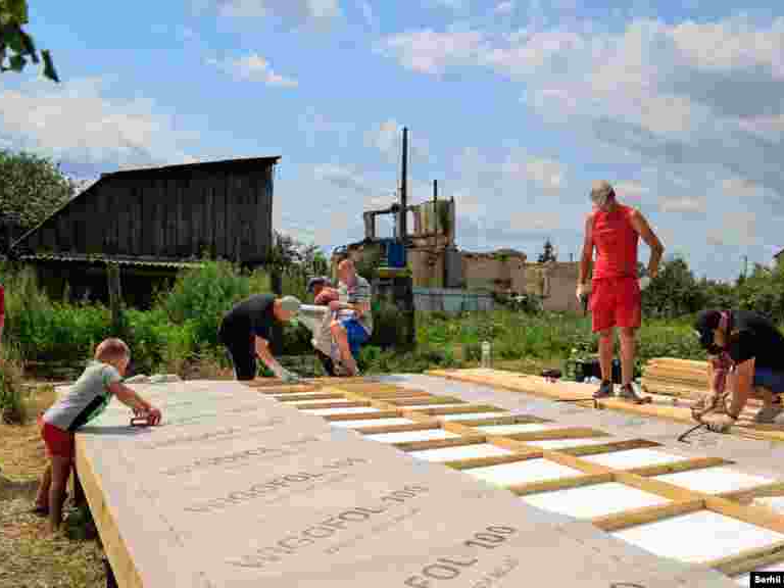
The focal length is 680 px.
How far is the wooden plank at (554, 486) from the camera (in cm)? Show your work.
Opposite edges: (512, 491), (611, 476)
Physical size ~ 36.0 cm
Size in the image = sqrt((611 - 512)**2 + (491 - 476)**2) = 100 px
Depth = focal length * physical size / size in the image = 680 * 36.0 / 100 = 244.8 cm
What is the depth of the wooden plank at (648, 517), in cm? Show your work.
Opposite edges: (596, 527), (704, 502)
Physical size ~ 34.1 cm
Size in the image = sqrt((704 - 596)**2 + (527 - 502)**2) = 111 px
Depth = focal length * physical size / size in the image = 680 * 34.1 / 111 = 208.9 cm
